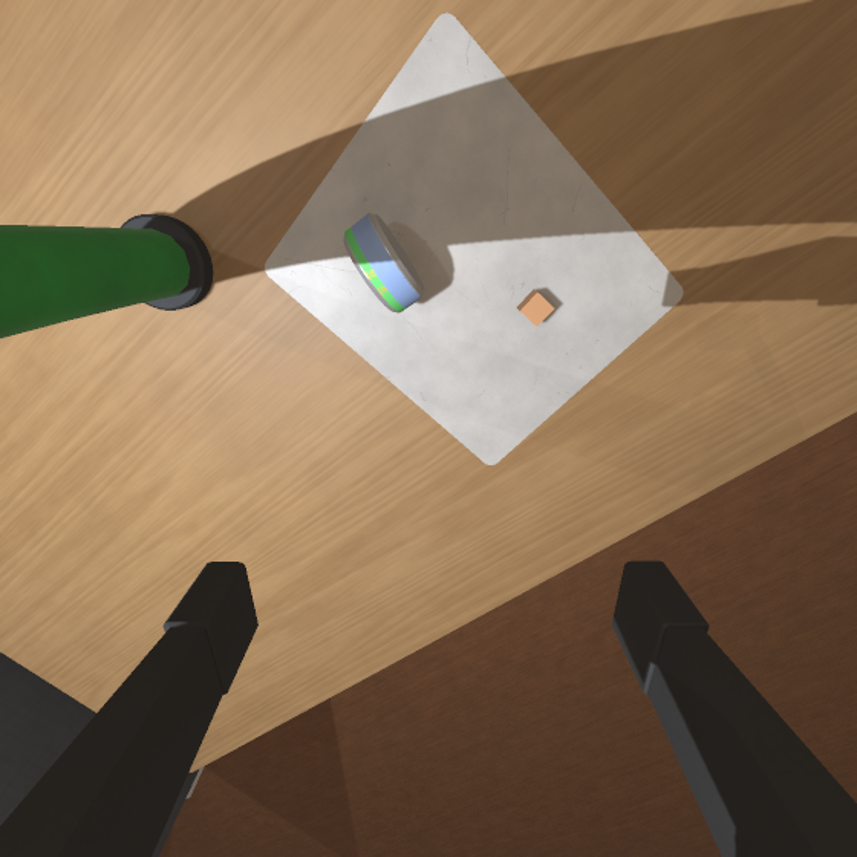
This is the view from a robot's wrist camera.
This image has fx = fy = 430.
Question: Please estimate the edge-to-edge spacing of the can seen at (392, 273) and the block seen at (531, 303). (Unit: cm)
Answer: 9.7

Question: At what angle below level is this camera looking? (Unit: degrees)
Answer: 66

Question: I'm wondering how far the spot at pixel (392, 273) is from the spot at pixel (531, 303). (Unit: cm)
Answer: 14.6

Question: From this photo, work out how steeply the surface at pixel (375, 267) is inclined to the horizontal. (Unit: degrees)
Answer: 2

